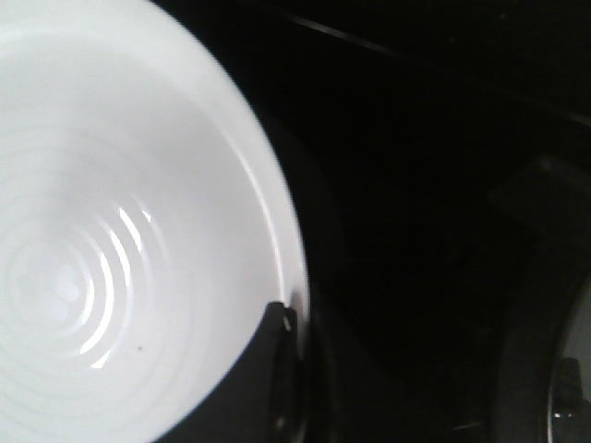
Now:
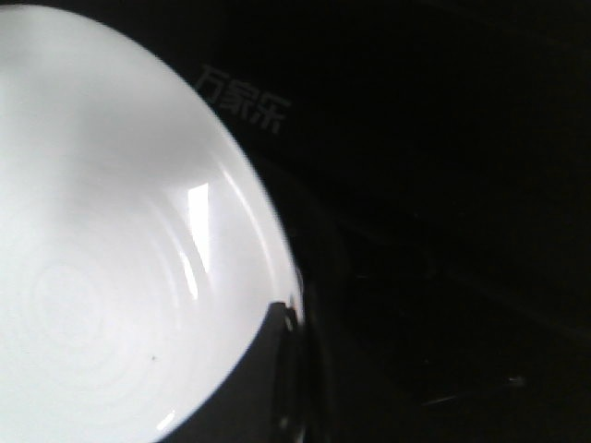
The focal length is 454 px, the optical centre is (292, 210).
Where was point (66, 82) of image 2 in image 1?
out of view
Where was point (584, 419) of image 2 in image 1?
out of view
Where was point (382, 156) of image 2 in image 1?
out of view
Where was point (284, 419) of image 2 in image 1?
on the gripper
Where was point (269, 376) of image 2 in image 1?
on the gripper
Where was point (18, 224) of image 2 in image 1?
out of view
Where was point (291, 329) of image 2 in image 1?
on the gripper
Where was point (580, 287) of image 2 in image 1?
out of view
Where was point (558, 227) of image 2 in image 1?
out of view
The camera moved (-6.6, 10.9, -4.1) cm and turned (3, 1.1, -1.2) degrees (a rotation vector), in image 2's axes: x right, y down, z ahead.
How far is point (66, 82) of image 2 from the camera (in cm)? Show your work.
In image 1: out of view, so can't triangulate
Depth: about 12.9 cm
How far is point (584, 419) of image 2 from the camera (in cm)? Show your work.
In image 1: out of view, so can't triangulate
Depth: about 15.9 cm
